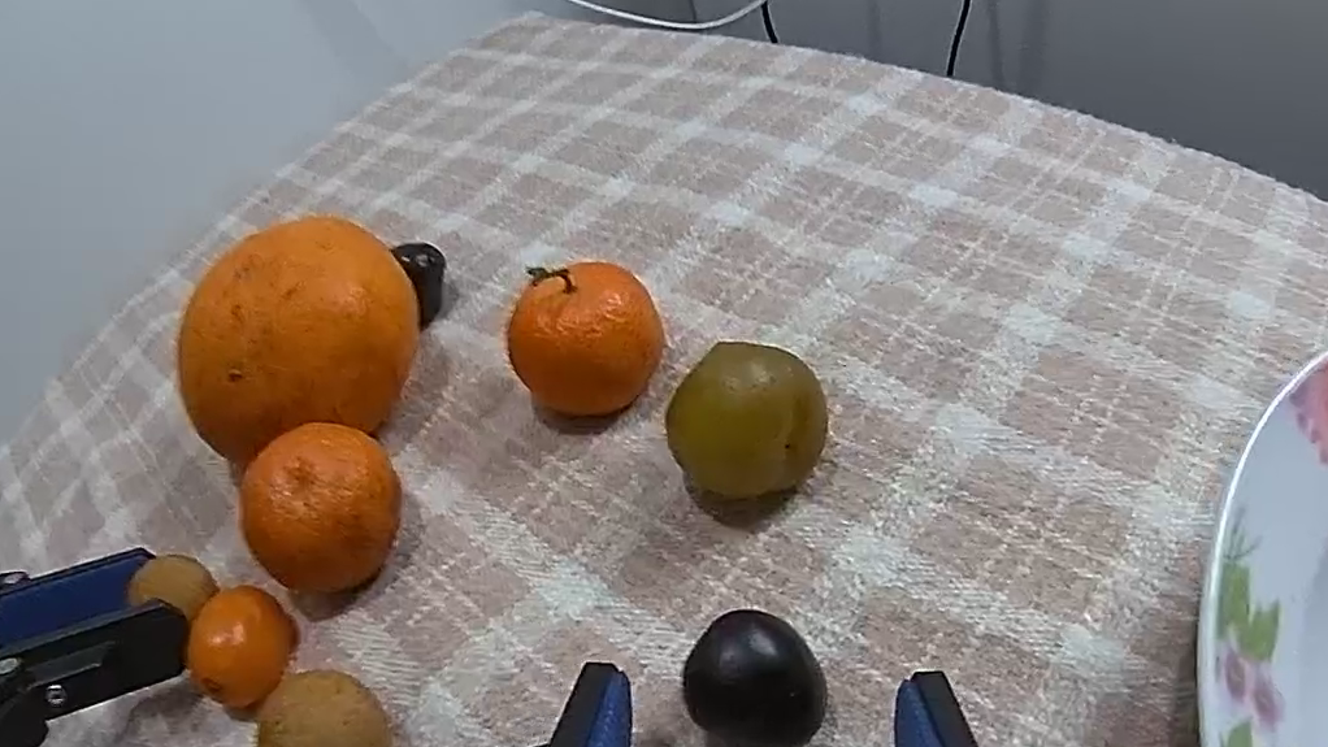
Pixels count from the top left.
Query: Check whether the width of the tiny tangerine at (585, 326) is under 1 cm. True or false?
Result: False.
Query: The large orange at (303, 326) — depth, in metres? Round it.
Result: ~0.17 m.
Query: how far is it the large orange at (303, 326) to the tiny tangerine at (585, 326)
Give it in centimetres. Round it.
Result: ~7 cm.
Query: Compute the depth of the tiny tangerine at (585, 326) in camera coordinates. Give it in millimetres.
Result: ~173 mm.
